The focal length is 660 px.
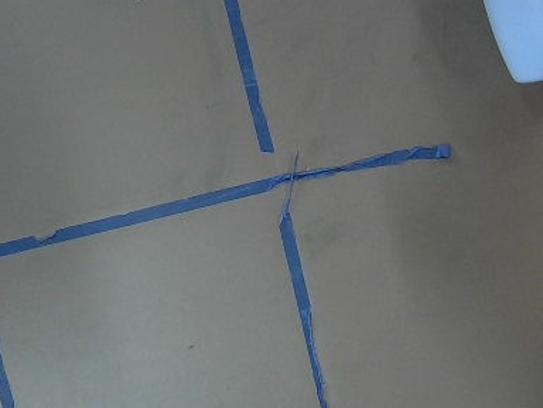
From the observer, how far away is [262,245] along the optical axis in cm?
50.8

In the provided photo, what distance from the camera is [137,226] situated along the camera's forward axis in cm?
50.4

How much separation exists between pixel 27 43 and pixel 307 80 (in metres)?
0.21

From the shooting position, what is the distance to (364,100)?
1.647 feet

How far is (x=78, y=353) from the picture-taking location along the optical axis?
0.51 meters

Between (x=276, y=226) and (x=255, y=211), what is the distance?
2.0 cm

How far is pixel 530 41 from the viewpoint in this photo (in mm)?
450

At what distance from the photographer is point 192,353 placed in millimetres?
513

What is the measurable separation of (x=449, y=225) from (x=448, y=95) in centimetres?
9.8

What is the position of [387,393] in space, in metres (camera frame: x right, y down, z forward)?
(0.091, 0.149, 0.521)

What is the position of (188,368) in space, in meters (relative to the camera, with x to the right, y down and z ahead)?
(-0.065, 0.129, 0.514)

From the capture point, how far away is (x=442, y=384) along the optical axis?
52.2 cm

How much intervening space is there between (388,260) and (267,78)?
0.17 m

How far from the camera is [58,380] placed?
512mm

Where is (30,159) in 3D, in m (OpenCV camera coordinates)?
(-0.183, -0.034, 0.497)

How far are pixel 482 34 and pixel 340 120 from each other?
0.12m

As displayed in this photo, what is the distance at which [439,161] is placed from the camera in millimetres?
508

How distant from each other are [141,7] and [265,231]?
0.19m
